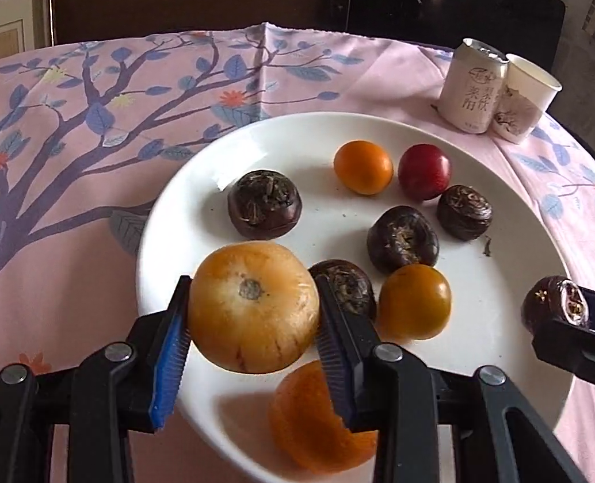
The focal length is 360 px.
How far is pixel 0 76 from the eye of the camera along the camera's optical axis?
289 millimetres

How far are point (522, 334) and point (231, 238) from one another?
0.621 ft

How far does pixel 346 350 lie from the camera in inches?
3.36

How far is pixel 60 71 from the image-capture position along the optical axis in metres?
0.303

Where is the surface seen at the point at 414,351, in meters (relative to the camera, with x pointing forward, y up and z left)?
(0.172, -0.058, -0.062)

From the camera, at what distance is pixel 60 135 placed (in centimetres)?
23.9

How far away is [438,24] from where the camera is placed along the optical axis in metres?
0.898

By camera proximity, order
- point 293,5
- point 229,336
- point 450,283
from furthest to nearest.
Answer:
point 293,5, point 450,283, point 229,336

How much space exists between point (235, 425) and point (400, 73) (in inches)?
16.57

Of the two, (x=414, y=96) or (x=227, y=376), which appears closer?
(x=227, y=376)

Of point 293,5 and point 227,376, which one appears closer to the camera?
point 227,376

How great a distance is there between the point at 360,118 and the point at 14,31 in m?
1.025

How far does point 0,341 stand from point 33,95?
0.277 m

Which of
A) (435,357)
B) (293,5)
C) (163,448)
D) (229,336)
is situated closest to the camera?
(229,336)

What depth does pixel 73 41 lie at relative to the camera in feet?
2.444

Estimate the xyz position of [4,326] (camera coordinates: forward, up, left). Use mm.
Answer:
(140, -53, 156)

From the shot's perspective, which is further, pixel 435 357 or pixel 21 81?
pixel 21 81

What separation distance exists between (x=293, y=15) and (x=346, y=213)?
908mm

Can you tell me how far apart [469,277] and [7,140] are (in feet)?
1.264

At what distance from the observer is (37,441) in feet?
0.172

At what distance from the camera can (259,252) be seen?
0.107 meters

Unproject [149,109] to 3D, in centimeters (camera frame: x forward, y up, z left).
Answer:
(28.3, 11.8, 13.2)

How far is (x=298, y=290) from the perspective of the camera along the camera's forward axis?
0.333ft
